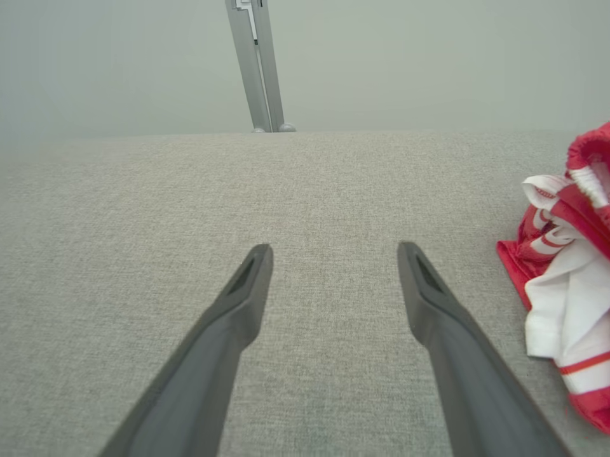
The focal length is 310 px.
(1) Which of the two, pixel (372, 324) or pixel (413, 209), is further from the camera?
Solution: pixel (413, 209)
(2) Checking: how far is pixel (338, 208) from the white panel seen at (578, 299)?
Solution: 0.163 meters
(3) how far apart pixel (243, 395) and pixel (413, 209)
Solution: 0.177 meters
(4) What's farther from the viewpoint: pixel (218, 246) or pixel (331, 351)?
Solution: pixel (218, 246)
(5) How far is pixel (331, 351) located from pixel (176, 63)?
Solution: 0.684 meters
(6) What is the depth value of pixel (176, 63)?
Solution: 0.647 meters
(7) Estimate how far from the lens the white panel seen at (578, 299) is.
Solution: 0.152 meters
